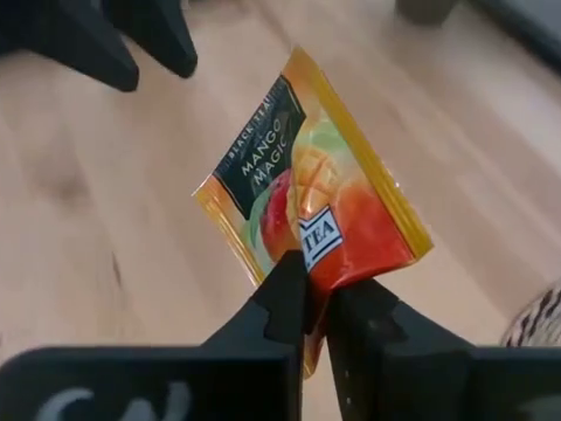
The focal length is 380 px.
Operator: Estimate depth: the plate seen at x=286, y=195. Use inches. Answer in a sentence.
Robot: I don't see the plate anywhere in the frame.
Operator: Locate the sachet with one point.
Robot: x=305, y=216
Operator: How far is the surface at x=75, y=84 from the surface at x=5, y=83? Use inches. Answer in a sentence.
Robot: It's about 2.8 inches.
